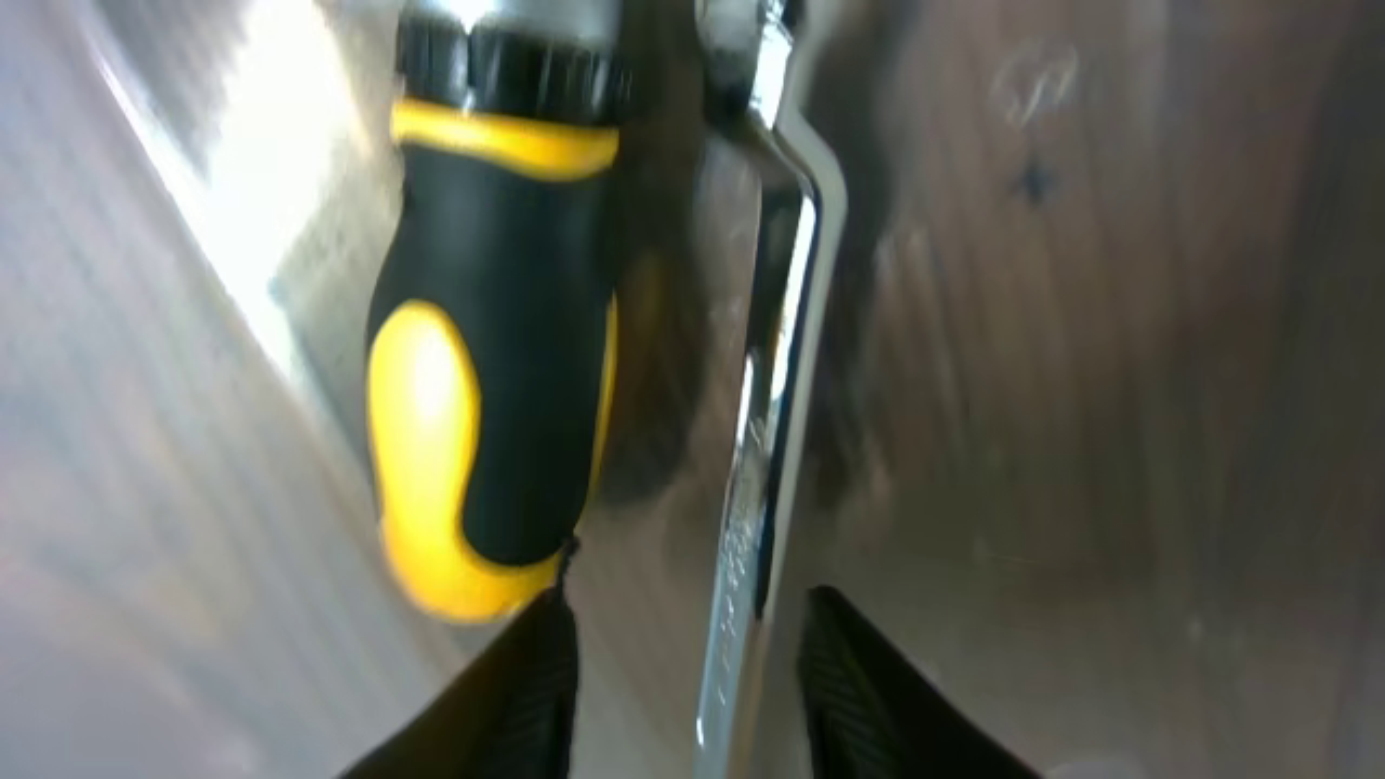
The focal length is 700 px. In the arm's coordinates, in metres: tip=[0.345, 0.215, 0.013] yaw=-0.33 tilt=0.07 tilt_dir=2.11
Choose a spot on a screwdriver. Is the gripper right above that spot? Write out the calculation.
Screwdriver: pixel (492, 301)
Going straight down, the gripper lands at: (694, 538)
Gap right in the picture ≈ -0.022 m
Gap up in the picture ≈ 0.048 m
Picture right, in the arm's axes = (cos(yaw), sin(yaw)) = (cos(-0.33), sin(-0.33)) = (0.946, -0.324)
Picture up, in the arm's axes = (-sin(yaw), cos(yaw)) = (0.324, 0.946)
Move = gap right * picture right + gap up * picture up = -0.022 * (0.946, -0.324) + 0.048 * (0.324, 0.946) = (-0.005, 0.053) m
Goal = tip + move = (0.345, 0.215) + (-0.005, 0.053) = (0.340, 0.268) m
Length of the move = sqrt((-0.005)^2 + 0.053^2) = 0.053 m
Lined up (within 0.02 m)? 0.053 >= 0.02, so no
